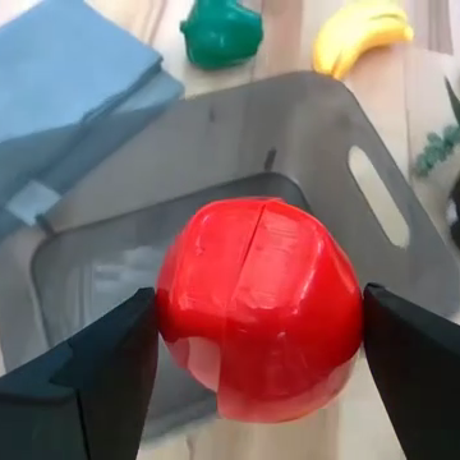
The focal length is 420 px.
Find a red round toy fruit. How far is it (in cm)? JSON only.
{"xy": [260, 291], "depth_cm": 8.3}
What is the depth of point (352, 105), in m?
0.21
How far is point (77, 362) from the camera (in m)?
0.07
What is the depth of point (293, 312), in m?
0.08
